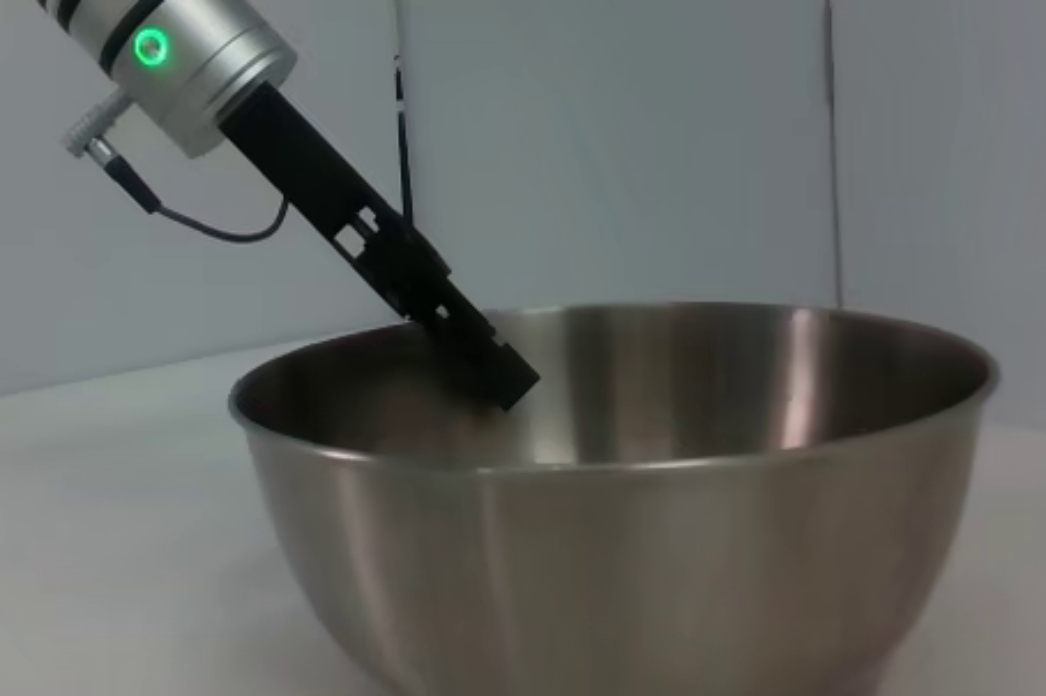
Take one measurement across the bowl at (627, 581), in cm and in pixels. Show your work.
Actual span ≈ 17.4 cm
Edges: (280, 537), (960, 520)
Span in pixels = √((960 - 280)² + (537 - 520)²) = 680 px
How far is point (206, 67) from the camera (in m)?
0.471
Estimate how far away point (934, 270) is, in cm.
68.2
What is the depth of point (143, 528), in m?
0.589
